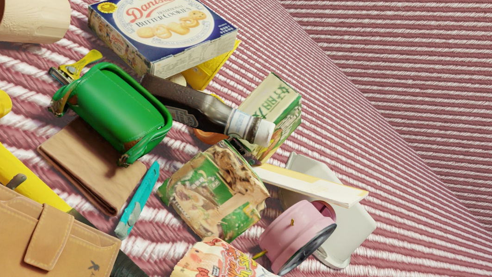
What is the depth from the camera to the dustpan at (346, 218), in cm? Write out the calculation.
Edges: (287, 158), (361, 243)
Physical size across the line of sight: about 23.6 cm
Size in pixels = sqrt((361 - 287)^2 + (243 - 158)^2) = 113 px
Focal length: about 420 px
Distance from the camera = focal length * physical size / size in pixels = 420 * 23.6 / 113 = 87.7 cm
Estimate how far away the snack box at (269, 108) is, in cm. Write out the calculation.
Edges: (293, 89), (238, 150)
Physical size across the line of sight: about 14.2 cm
Size in pixels = sqrt((293 - 238)^2 + (150 - 89)^2) = 82 px
Distance from the camera = focal length * physical size / size in pixels = 420 * 14.2 / 82 = 72.7 cm
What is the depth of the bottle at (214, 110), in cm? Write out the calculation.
Edges: (140, 83), (273, 131)
Physical size across the line of sight: about 19.8 cm
Size in pixels = sqrt((273 - 140)^2 + (131 - 83)^2) = 141 px
Distance from the camera = focal length * physical size / size in pixels = 420 * 19.8 / 141 = 59.0 cm
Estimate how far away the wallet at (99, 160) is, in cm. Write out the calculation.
Edges: (47, 139), (124, 205)
Physical size across the line of sight: about 12.1 cm
Size in pixels = sqrt((124 - 47)^2 + (205 - 139)^2) = 101 px
Distance from the camera = focal length * physical size / size in pixels = 420 * 12.1 / 101 = 50.3 cm
